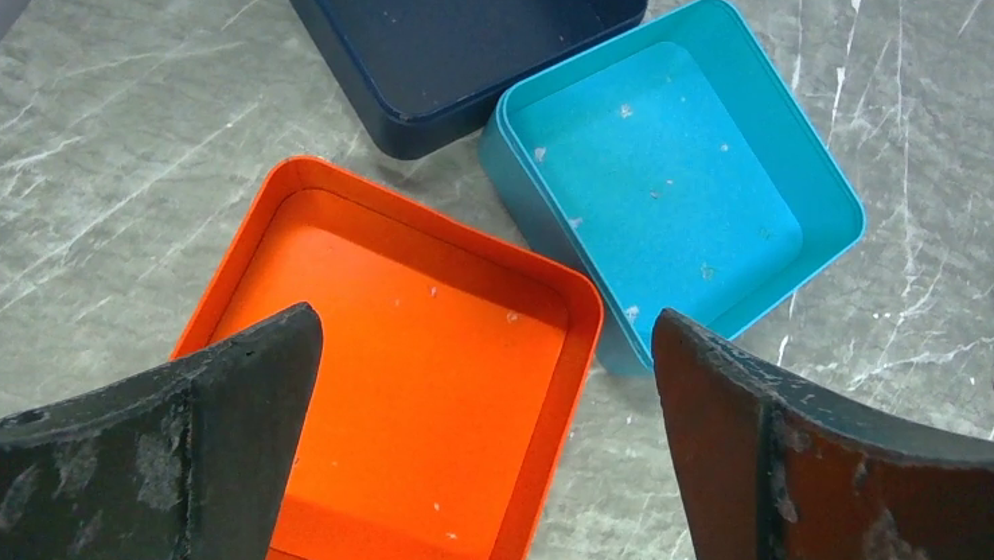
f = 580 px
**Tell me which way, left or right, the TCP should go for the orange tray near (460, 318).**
left

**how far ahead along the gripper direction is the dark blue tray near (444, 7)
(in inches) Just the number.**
11.1

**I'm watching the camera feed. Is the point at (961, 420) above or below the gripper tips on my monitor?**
below

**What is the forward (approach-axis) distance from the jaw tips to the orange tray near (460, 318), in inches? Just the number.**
4.0

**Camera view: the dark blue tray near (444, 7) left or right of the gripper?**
left

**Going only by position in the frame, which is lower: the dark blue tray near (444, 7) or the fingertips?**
the fingertips

